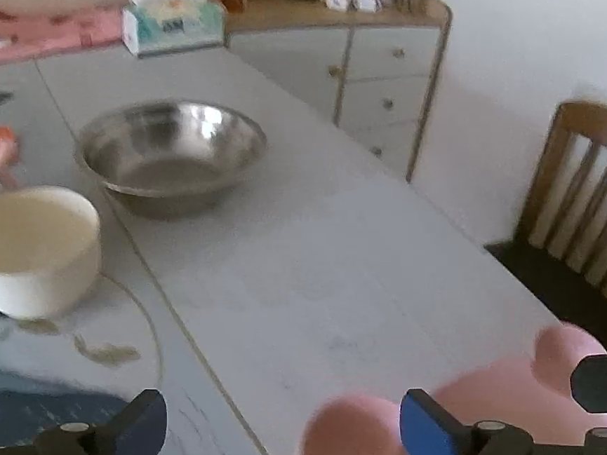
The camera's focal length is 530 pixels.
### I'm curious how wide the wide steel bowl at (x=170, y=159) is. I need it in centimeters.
17.6

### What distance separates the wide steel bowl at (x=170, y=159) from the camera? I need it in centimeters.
54.8

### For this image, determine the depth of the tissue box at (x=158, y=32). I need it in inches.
31.1

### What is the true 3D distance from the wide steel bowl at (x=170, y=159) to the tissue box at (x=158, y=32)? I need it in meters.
0.376

